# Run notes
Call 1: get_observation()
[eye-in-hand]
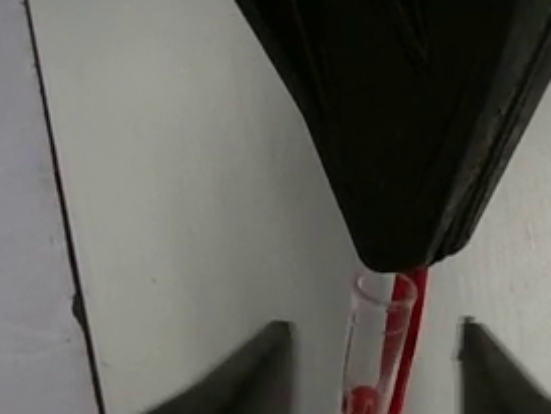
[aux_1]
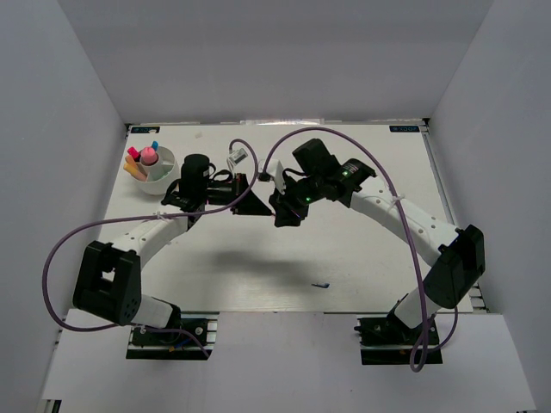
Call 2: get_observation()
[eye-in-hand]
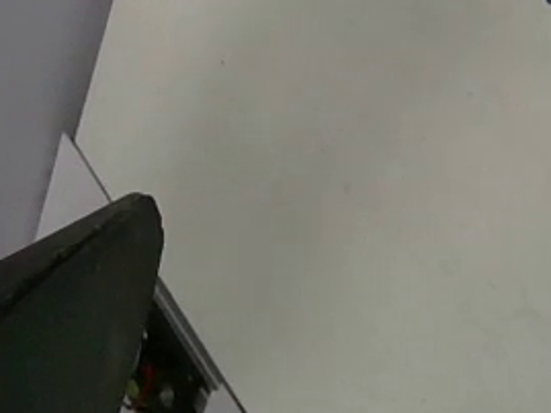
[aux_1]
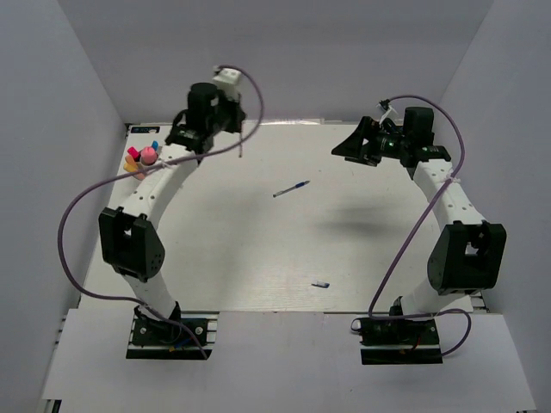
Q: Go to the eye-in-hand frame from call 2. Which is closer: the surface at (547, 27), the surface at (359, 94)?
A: The surface at (547, 27).
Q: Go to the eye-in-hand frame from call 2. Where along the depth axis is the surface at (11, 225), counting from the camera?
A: 100.4 centimeters.
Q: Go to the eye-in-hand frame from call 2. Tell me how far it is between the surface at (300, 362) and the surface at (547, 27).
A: 29.6 centimeters.
